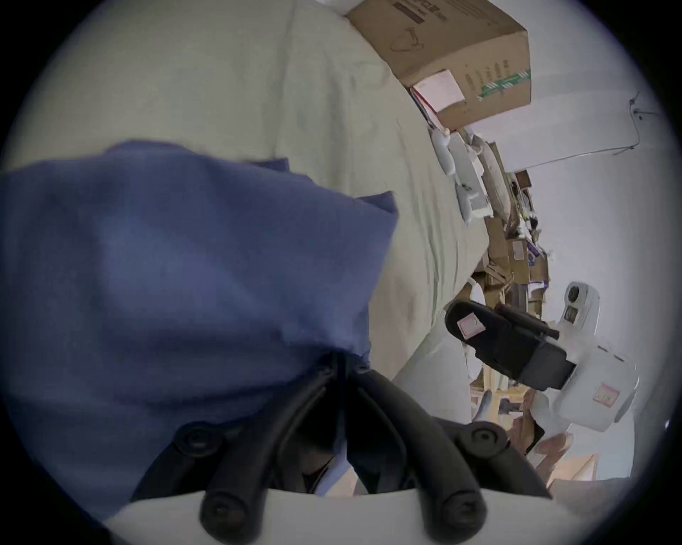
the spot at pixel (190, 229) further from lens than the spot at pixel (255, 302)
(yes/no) no
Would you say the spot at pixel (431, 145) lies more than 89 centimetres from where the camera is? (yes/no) no
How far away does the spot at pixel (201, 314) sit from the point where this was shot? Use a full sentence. The distance from the camera to the spot at pixel (201, 314) comes out to 7.4 centimetres.
